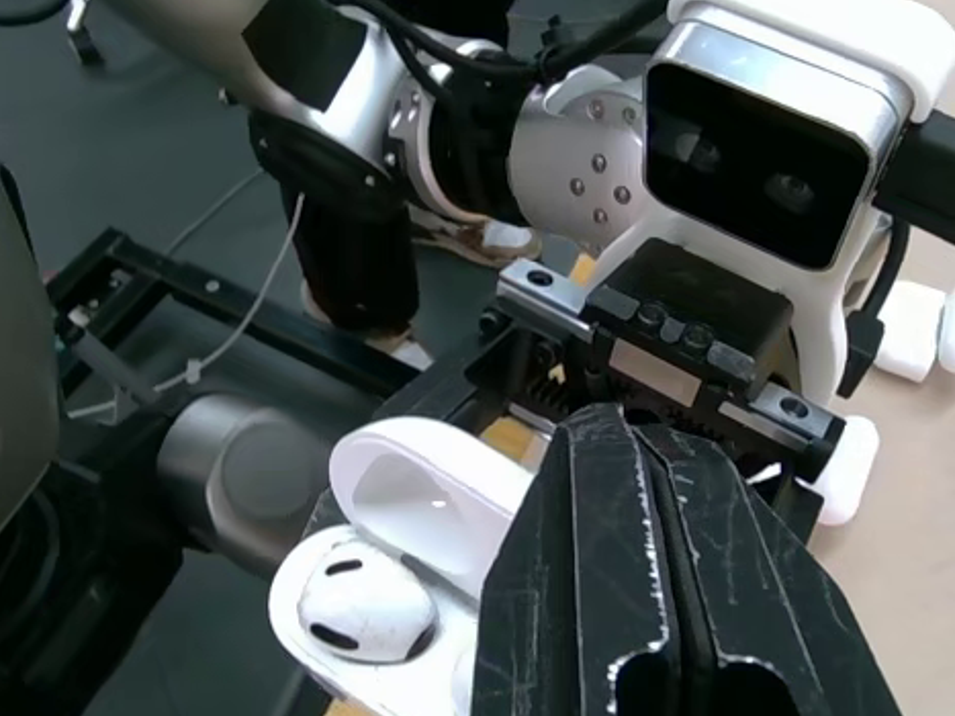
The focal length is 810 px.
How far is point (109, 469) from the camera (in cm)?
40.0
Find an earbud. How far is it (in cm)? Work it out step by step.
Position in the image: (367, 608)
Edges: (315, 571), (423, 649)
Size in pixels = sqrt((423 - 315)^2 + (649 - 571)^2) = 133 px
Actual size: about 1.9 cm
Depth = focal length * actual size / size in pixels = 810 * 1.9 / 133 = 11.6 cm
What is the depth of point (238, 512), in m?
0.429
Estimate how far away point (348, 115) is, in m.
0.300
